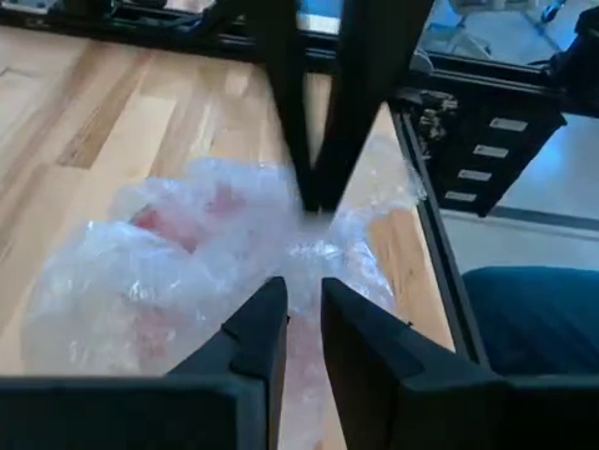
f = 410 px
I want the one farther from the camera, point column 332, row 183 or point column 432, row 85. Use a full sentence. Seen from the camera, of point column 332, row 183 and point column 432, row 85 the further one is point column 432, row 85.
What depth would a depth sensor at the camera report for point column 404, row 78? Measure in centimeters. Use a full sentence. Point column 404, row 78 appears at a camera distance of 47.5 centimetres.
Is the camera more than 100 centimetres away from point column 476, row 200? nope
